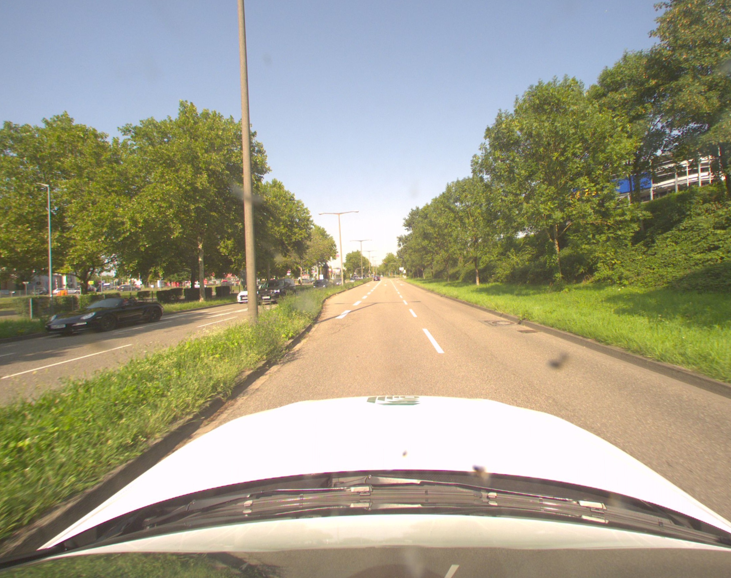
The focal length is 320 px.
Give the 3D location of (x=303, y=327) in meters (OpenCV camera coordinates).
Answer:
(-1.69, 1.04, 9.15)

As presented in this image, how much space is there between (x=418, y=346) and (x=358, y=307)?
384 inches

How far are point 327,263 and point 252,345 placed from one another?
66856mm

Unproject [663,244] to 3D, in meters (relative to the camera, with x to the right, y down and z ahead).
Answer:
(14.56, -2.12, 14.54)

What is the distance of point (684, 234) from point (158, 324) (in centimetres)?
2436

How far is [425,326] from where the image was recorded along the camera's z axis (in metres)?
9.72

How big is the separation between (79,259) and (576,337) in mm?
32111

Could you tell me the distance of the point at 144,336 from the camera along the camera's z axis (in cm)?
1074

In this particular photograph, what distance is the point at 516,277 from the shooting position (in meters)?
24.3

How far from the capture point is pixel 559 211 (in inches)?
578

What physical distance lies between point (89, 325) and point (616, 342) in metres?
16.2

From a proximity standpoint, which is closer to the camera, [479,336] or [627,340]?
[627,340]

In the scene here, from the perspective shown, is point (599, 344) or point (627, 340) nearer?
point (627, 340)

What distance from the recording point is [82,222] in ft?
70.4

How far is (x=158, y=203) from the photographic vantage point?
24427 millimetres

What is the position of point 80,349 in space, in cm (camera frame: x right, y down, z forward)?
(-735, 153, 897)

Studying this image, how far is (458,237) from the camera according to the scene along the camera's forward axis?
27.8 metres

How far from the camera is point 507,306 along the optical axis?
11668mm

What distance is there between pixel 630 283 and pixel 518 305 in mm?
6974

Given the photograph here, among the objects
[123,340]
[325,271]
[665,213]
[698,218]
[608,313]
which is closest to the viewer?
[608,313]

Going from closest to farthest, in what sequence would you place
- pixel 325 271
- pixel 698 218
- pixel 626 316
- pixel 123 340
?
1. pixel 626 316
2. pixel 123 340
3. pixel 698 218
4. pixel 325 271

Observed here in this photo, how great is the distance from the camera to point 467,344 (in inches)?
277

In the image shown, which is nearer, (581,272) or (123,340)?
(123,340)
